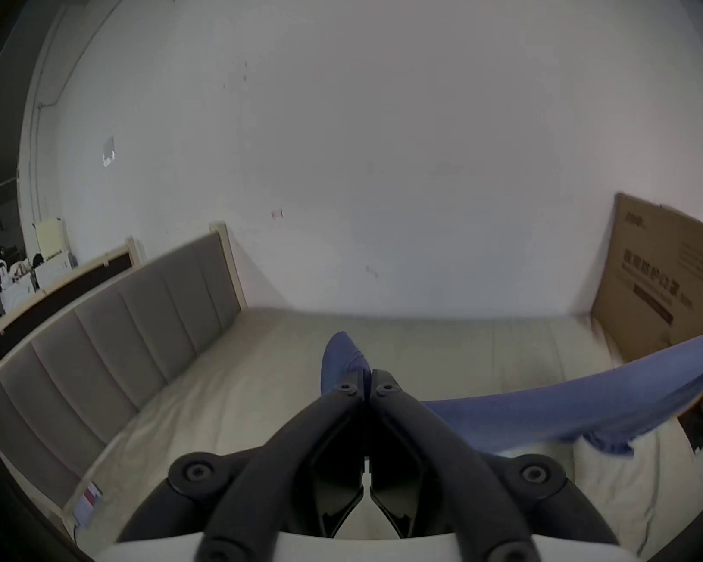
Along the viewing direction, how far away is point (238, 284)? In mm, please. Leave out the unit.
999
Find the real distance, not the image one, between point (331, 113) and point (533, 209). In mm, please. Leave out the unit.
699
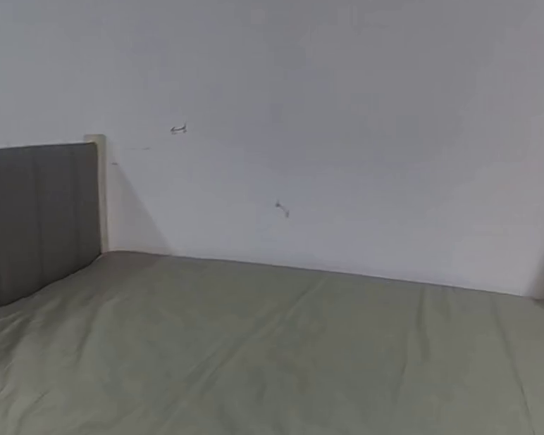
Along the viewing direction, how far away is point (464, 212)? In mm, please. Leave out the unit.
1080
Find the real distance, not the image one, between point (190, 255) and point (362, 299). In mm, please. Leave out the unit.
576
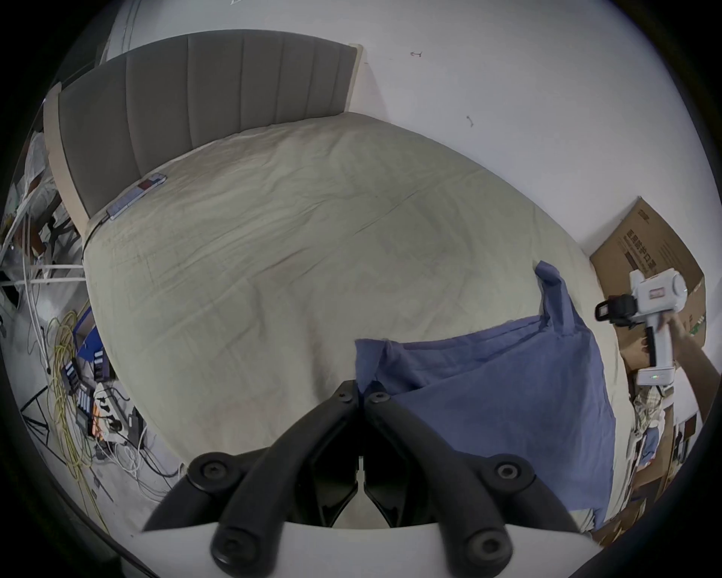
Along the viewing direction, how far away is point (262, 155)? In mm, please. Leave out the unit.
369
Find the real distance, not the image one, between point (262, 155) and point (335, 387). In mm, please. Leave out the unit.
466
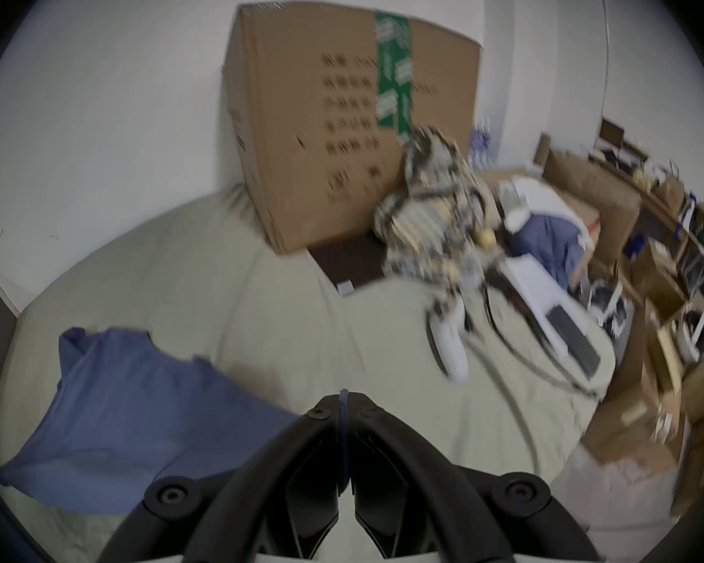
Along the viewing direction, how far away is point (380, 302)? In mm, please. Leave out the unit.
392
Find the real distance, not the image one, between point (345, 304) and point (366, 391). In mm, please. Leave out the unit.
150
